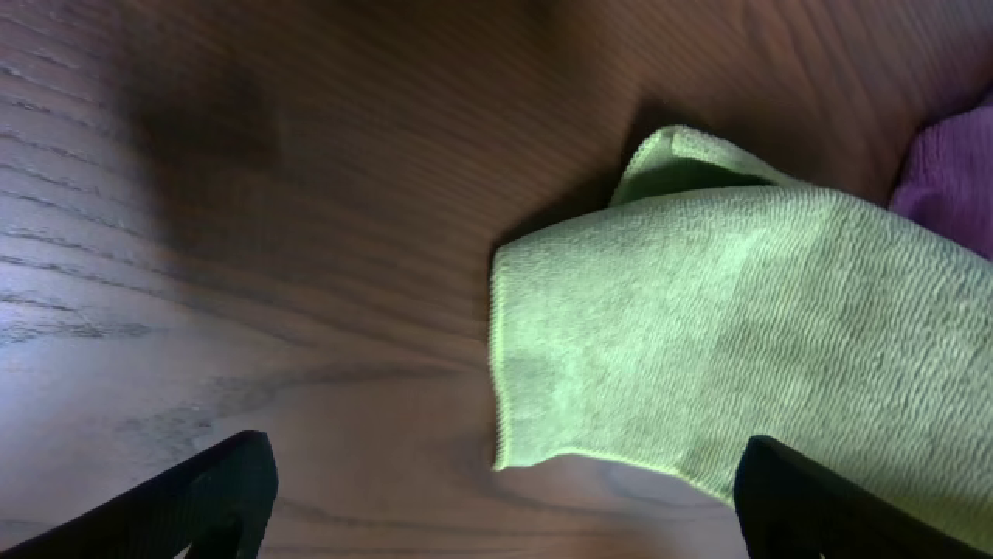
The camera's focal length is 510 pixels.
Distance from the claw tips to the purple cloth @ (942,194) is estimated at 400 mm.
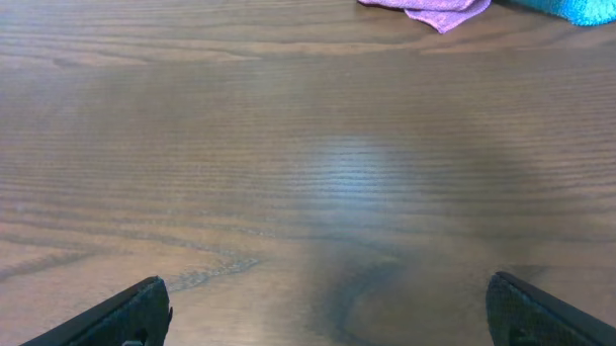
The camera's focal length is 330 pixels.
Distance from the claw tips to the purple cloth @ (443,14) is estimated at 286 mm.
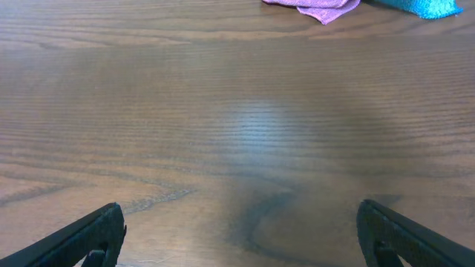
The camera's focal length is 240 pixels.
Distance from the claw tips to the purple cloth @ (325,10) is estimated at 286 mm.
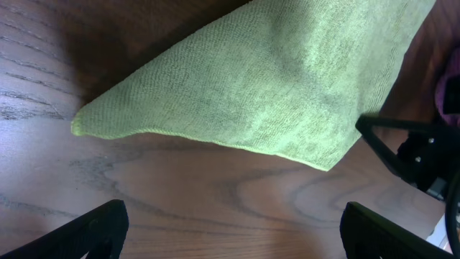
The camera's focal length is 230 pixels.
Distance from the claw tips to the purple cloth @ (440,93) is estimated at 423 mm.
